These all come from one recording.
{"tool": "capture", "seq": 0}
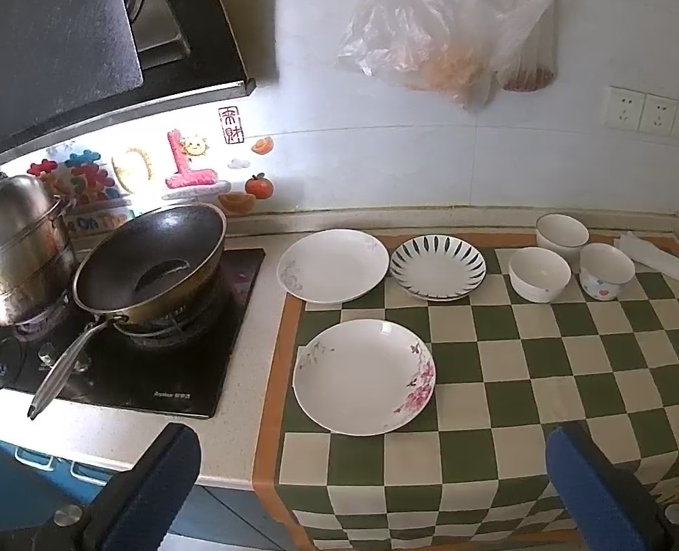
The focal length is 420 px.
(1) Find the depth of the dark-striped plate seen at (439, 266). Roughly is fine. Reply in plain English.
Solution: About 782mm from the camera.
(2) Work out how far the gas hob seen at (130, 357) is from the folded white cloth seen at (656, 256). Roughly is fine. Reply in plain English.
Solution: About 1081mm.
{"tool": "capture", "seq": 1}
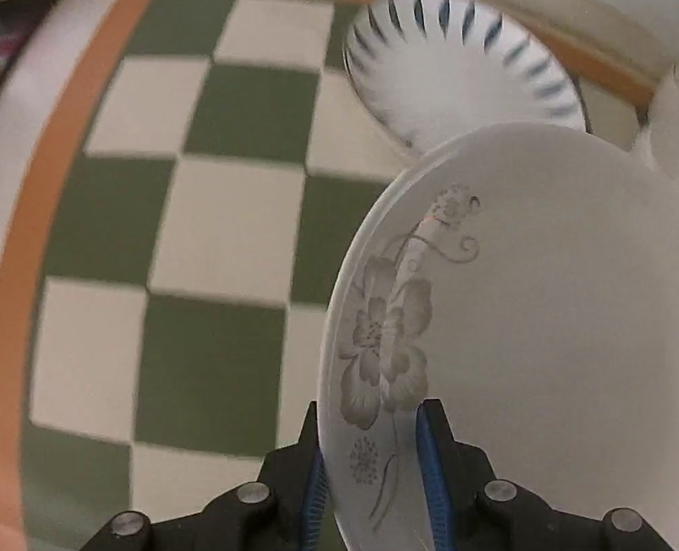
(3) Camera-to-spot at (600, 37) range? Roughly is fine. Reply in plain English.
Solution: About 325mm.
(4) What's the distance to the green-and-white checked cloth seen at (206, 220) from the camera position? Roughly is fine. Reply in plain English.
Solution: It's roughly 219mm from the lens.
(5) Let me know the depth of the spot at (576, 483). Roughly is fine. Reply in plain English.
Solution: It's 123mm away.
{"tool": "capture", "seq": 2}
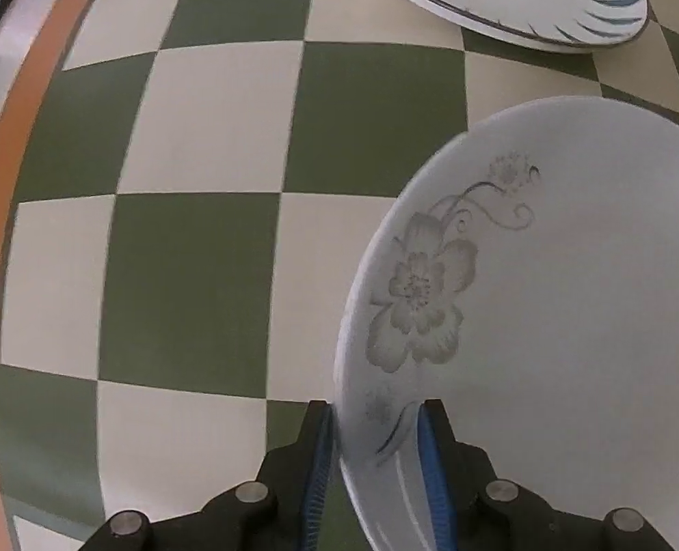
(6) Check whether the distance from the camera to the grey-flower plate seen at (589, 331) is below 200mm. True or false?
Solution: true
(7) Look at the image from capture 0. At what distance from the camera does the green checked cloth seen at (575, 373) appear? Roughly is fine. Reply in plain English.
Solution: It's 566mm away.
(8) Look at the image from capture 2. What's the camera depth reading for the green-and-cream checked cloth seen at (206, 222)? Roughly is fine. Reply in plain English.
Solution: It's 160mm away.
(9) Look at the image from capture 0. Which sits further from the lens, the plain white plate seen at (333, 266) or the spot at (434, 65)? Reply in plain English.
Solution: The plain white plate seen at (333, 266) is the farther one.
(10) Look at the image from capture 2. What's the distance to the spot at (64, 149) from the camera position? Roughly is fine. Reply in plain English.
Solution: It's about 168mm away.
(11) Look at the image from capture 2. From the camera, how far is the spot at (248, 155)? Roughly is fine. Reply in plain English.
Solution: It's about 164mm away.
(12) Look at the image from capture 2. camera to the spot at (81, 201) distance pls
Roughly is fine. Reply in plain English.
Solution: I'd estimate 163mm.
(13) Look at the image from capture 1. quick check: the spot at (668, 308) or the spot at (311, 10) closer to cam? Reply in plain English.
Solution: Looks like the spot at (668, 308).
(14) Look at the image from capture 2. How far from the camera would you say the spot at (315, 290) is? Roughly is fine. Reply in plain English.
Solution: Estimated at 155mm.
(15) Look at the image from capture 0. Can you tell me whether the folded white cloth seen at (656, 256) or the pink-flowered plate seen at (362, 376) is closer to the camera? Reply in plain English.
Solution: It looks like the pink-flowered plate is nearer.
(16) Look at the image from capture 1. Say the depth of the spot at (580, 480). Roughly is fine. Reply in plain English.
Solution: It's 123mm away.
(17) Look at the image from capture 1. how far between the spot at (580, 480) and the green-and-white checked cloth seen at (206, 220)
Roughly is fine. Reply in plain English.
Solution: About 215mm.
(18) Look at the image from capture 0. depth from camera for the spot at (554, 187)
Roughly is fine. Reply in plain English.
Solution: About 791mm.
